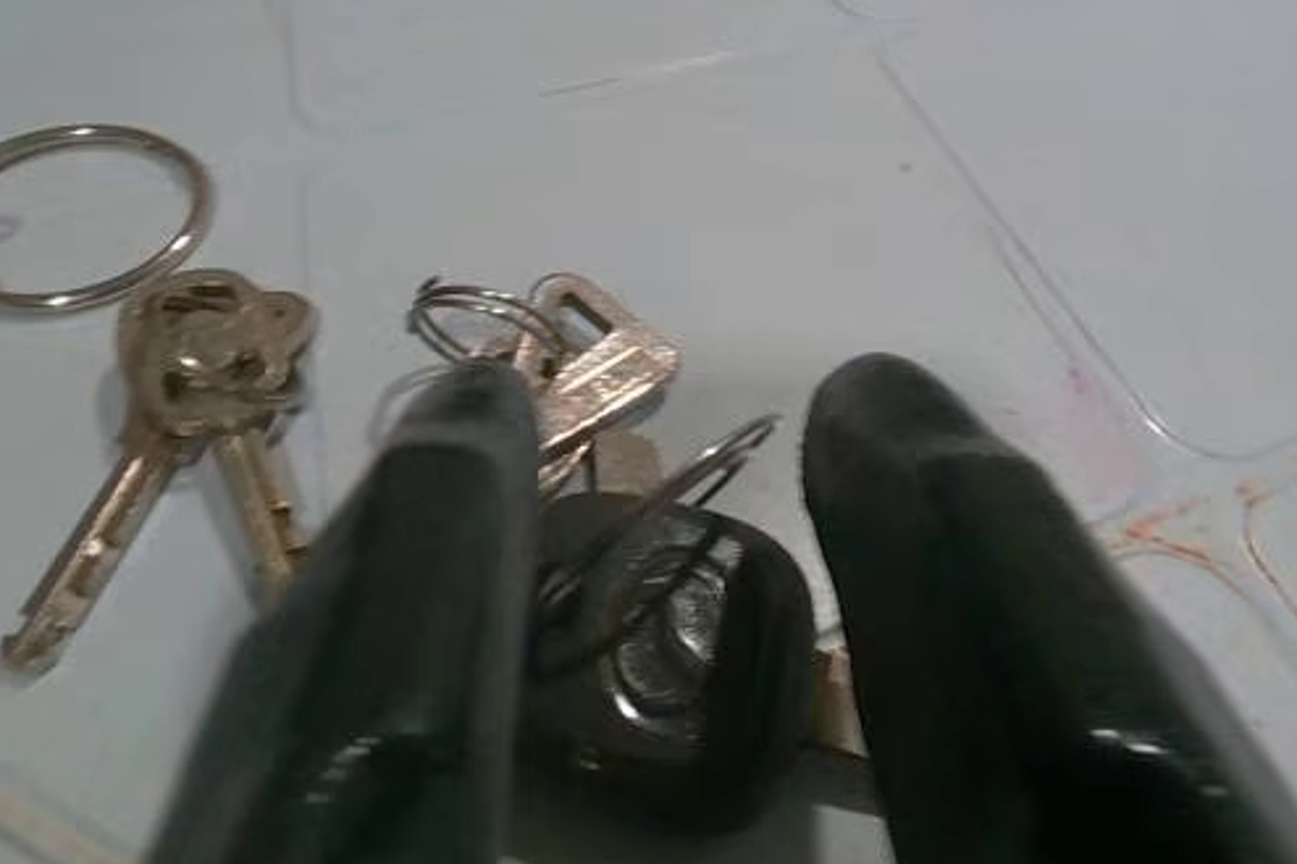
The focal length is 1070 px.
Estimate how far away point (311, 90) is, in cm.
20.4
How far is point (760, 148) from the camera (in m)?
0.193
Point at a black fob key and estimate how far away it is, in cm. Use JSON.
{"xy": [670, 647], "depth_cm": 10.2}
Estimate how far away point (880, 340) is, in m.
0.160
